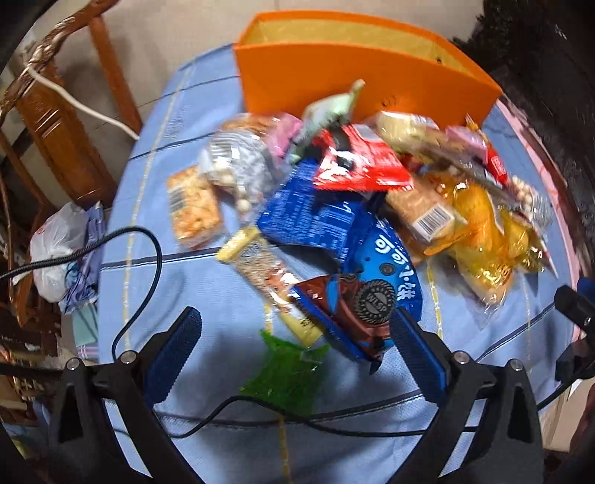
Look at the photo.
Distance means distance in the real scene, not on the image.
How far off is the spot at pixel (199, 108) from the spot at pixel (189, 257)? Answer in a sentence.
In the real scene, the spot at pixel (189, 257) and the spot at pixel (199, 108) are separated by 24.6 cm, point to point.
Which is the closer of the two, the spot at pixel (199, 108) or the spot at pixel (189, 257)? Answer in a sentence.
The spot at pixel (199, 108) and the spot at pixel (189, 257) differ in depth, and the closer of them is the spot at pixel (189, 257).
Which is the far one, the spot at pixel (182, 113) or the spot at pixel (118, 290)? Answer in a sentence.
Depth comparison of the spot at pixel (182, 113) and the spot at pixel (118, 290): the farther is the spot at pixel (182, 113).
